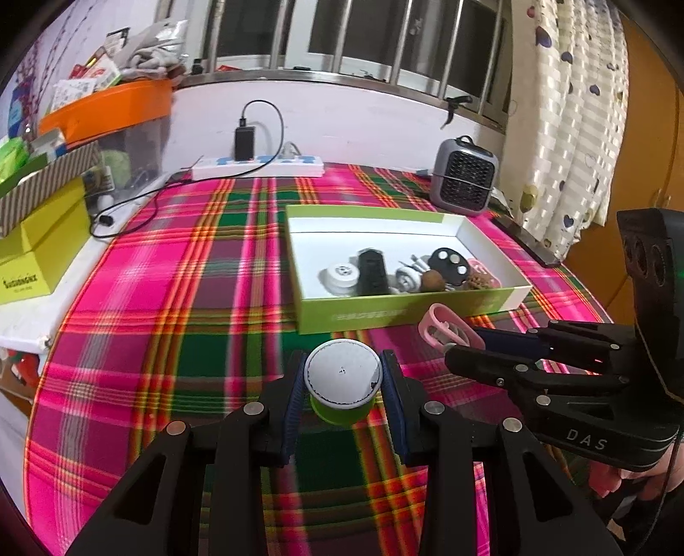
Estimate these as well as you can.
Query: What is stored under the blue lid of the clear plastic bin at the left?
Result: The bin's lid is orange, not blue.
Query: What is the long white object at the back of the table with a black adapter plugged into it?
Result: A power strip.
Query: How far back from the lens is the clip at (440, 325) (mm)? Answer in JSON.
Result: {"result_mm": 152}
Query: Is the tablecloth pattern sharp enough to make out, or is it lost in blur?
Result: The tablecloth pattern is sharp enough to make out clearly.
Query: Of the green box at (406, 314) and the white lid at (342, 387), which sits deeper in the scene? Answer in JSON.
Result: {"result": "green box"}
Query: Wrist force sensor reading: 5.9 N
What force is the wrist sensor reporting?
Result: The wrist sensor is reporting a force of 5.9 N.
